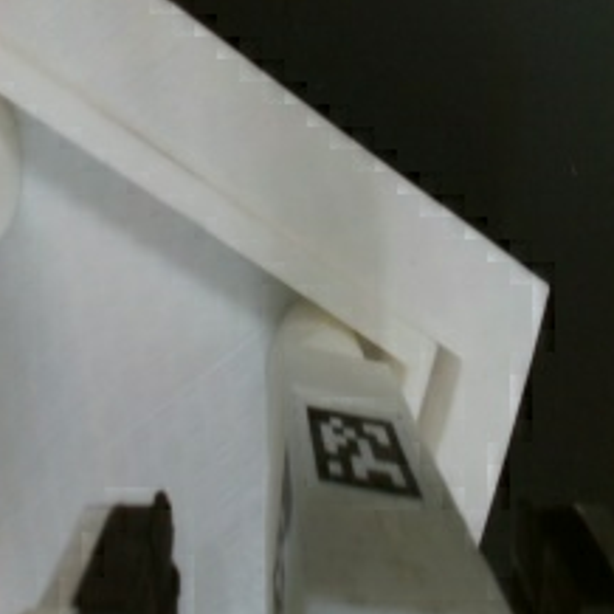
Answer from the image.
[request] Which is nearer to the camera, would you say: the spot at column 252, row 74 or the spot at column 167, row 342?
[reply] the spot at column 252, row 74
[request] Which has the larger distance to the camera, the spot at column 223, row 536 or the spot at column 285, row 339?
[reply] the spot at column 223, row 536
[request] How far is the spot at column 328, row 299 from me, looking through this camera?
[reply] approx. 12.4 centimeters
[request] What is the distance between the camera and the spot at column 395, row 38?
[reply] approx. 14.4 centimeters
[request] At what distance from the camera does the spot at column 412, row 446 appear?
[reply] approx. 9.6 centimeters
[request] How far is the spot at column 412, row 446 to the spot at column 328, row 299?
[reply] approx. 3.8 centimeters
